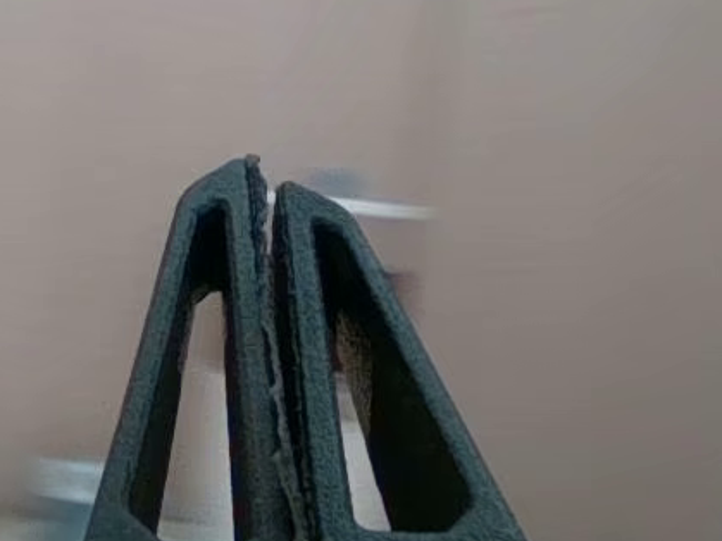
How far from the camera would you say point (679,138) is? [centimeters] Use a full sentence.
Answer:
From the viewpoint of this photo, point (679,138) is 148.1 cm away.
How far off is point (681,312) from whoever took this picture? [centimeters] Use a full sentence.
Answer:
Looking through the camera, point (681,312) is about 146.9 cm away.
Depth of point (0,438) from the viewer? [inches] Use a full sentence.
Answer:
The estimated depth of point (0,438) from the camera is 56.3 in.
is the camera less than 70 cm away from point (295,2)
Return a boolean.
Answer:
false
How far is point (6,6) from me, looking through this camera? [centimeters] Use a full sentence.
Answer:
From the lens, point (6,6) is about 137.5 cm away.
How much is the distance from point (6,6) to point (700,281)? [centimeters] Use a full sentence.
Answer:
Point (6,6) and point (700,281) are 93.6 cm apart.
